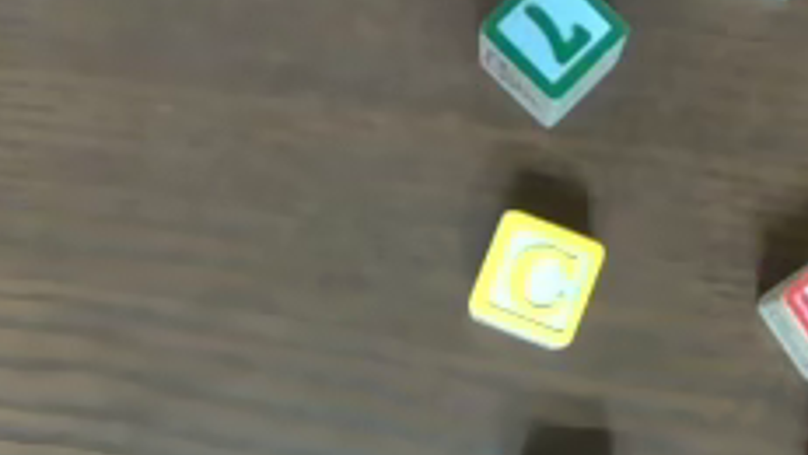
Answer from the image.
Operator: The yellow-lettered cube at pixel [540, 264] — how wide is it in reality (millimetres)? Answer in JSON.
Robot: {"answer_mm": 28}
